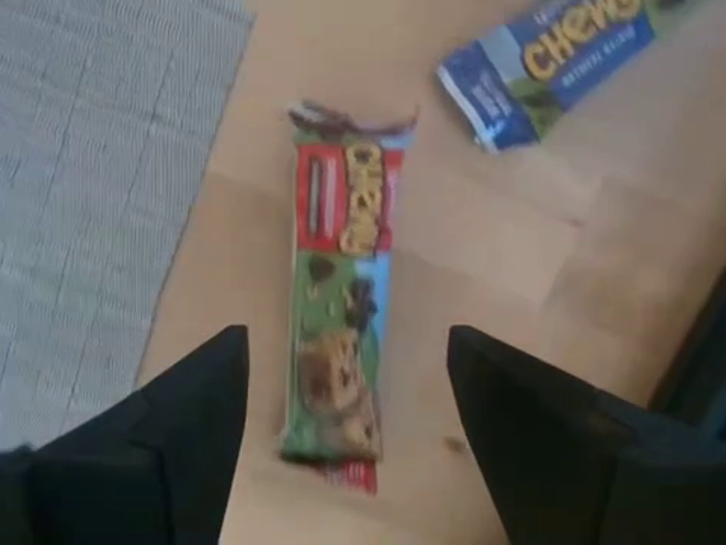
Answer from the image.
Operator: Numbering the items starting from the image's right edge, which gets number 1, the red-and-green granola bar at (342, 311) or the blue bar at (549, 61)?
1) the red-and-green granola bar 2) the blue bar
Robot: 2
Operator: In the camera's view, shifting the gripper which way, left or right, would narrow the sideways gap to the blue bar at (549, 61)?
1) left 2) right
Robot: 2
